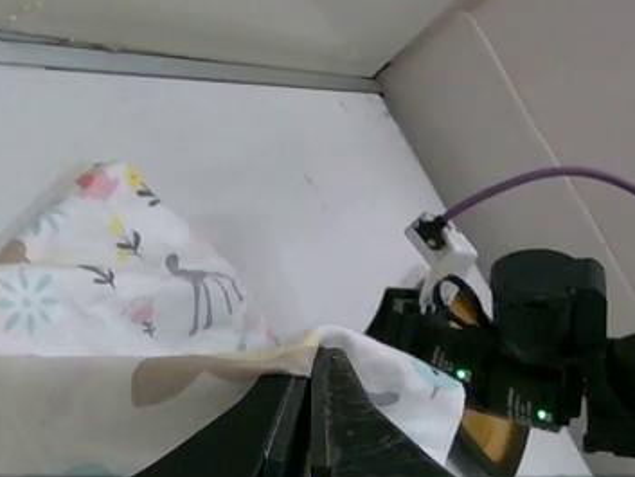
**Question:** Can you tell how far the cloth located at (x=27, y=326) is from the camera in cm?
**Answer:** about 42.4 cm

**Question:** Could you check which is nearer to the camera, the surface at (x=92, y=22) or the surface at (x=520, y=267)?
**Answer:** the surface at (x=520, y=267)

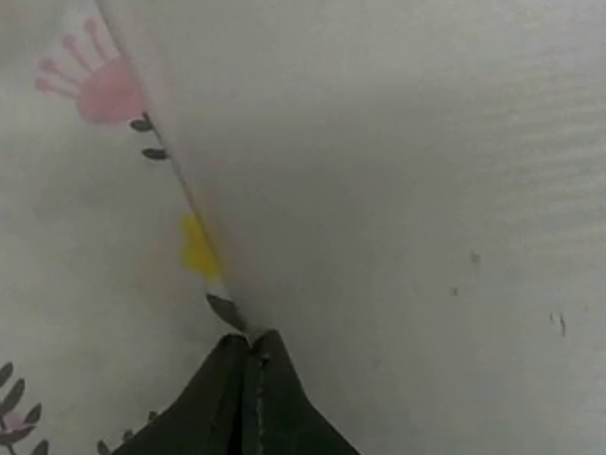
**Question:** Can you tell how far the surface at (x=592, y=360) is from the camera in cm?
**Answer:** about 14.0 cm

